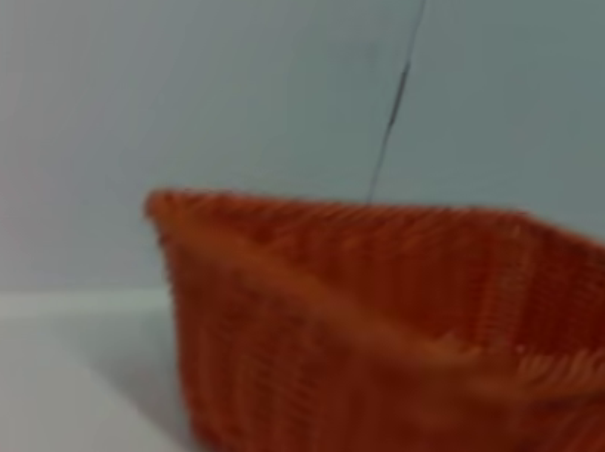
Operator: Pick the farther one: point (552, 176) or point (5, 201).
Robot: point (552, 176)
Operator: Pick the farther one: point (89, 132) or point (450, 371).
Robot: point (89, 132)
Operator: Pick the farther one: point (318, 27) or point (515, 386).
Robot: point (318, 27)
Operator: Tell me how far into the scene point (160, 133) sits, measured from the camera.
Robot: 55.4 cm
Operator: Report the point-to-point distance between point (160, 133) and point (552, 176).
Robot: 38.3 cm
